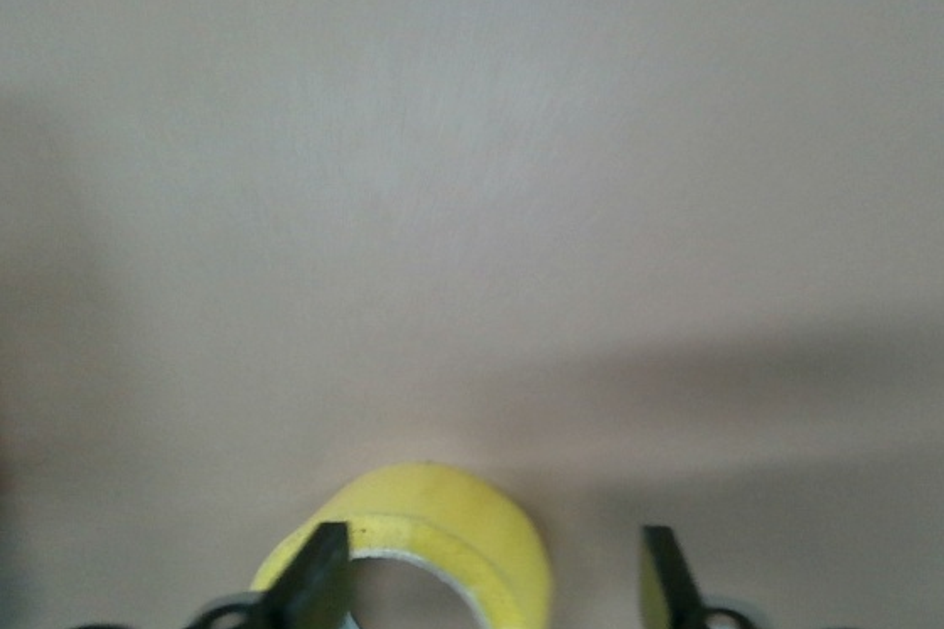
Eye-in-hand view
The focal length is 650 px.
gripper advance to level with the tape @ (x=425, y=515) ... 3.0 cm
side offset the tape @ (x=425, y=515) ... Left by 2.4 cm
